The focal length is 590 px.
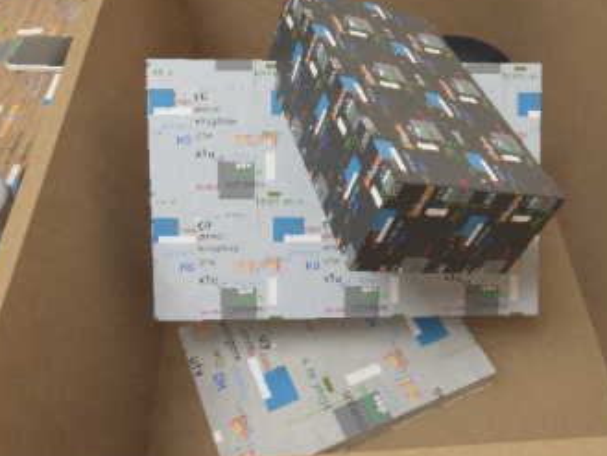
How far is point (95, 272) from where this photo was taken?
399mm

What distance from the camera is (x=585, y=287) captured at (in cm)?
49.8

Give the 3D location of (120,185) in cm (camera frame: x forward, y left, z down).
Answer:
(46.3, 13.8, -3.1)

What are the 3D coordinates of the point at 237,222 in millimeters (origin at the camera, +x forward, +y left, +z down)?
(430, 47, -3)

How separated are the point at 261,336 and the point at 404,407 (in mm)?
133

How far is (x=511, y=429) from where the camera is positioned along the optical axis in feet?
1.424

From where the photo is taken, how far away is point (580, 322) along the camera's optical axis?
489 mm

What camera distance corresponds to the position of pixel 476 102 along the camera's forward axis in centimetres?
37.8

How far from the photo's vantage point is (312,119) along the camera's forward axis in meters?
0.372

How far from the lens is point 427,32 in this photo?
43.9cm

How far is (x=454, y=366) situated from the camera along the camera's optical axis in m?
0.450
